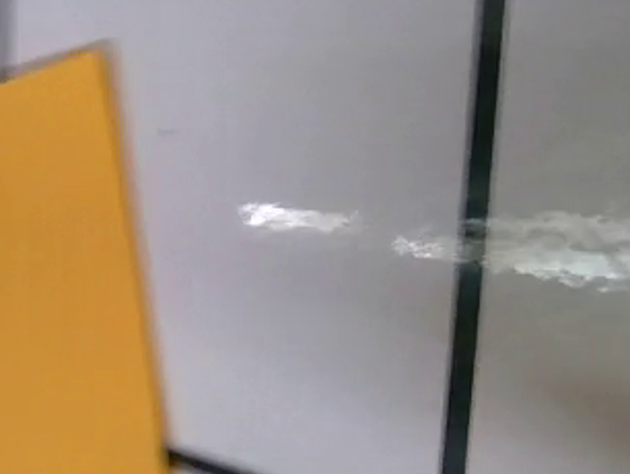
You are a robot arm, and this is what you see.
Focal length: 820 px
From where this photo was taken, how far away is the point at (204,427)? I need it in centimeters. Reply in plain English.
Looking through the camera, the point at (204,427) is about 14.0cm away.

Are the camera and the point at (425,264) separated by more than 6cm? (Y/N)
Y

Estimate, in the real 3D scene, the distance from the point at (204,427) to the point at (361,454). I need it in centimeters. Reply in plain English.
Going straight from the point at (204,427) to the point at (361,454) covers 3.0cm.

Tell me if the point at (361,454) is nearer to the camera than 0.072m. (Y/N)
N

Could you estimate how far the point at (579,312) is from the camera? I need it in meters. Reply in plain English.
Relative to the camera, the point at (579,312) sits at a depth of 0.109m.

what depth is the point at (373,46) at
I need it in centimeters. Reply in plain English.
The distance between the lens and the point at (373,46) is 12.0cm.

